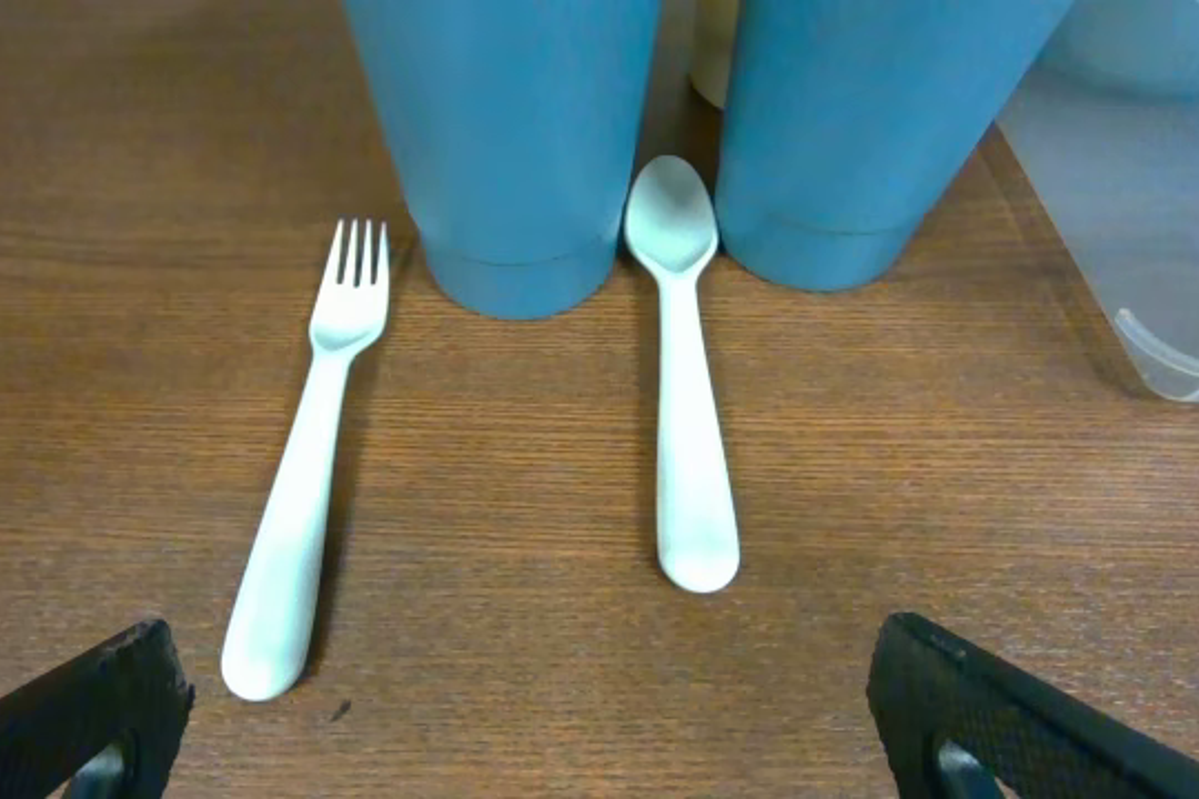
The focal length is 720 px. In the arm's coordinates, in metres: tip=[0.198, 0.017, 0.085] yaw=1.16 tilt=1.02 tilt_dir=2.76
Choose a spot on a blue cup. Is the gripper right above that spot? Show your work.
Blue cup: pixel (505, 78)
Spot straight below the gripper: (545, 748)
Error right in the image ~ -0.007 m
Error up in the image ~ 0.131 m
Image right, in the arm's axes = (cos(yaw), sin(yaw)) = (cos(1.16), sin(1.16)) = (0.399, 0.917)
Image up, in the arm's axes = (-sin(yaw), cos(yaw)) = (-0.917, 0.399)
Move = error right * image right + error up * image up = -0.007 * (0.399, 0.917) + 0.131 * (-0.917, 0.399) = (-0.123, 0.046) m
Goal = tip + move = (0.198, 0.017) + (-0.123, 0.046) = (0.075, 0.063) m
Distance to move = sqrt((-0.123)**2 + 0.046**2) = 0.131 m
Lined up (within 0.02 m)? 0.131 >= 0.02, so no
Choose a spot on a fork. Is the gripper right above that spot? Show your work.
Fork: pixel (274, 611)
Spot straight below the gripper: (545, 748)
Error right in the image ~ -0.071 m
Error up in the image ~ 0.031 m
Image right, in the arm's axes = (cos(yaw), sin(yaw)) = (cos(1.16), sin(1.16)) = (0.399, 0.917)
Image up, in the arm's axes = (-sin(yaw), cos(yaw)) = (-0.917, 0.399)
Move = error right * image right + error up * image up = -0.071 * (0.399, 0.917) + 0.031 * (-0.917, 0.399) = (-0.057, -0.053) m
Goal = tip + move = (0.198, 0.017) + (-0.057, -0.053) = (0.141, -0.036) m
Distance to move = sqrt((-0.057)**2 + (-0.053)**2) = 0.078 m
Lined up (within 0.02 m)? 0.078 >= 0.02, so no
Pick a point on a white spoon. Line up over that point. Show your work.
White spoon: pixel (673, 240)
Spot straight below the gripper: (545, 748)
Error right in the image ~ 0.045 m
Error up in the image ~ 0.162 m
Image right, in the arm's axes = (cos(yaw), sin(yaw)) = (cos(1.16), sin(1.16)) = (0.399, 0.917)
Image up, in the arm's axes = (-sin(yaw), cos(yaw)) = (-0.917, 0.399)
Move = error right * image right + error up * image up = 0.045 * (0.399, 0.917) + 0.162 * (-0.917, 0.399) = (-0.131, 0.106) m
Goal = tip + move = (0.198, 0.017) + (-0.131, 0.106) = (0.067, 0.123) m
Distance to move = sqrt((-0.131)**2 + 0.106**2) = 0.169 m
Lined up already (within 0.02 m)? 0.169 >= 0.02, so no
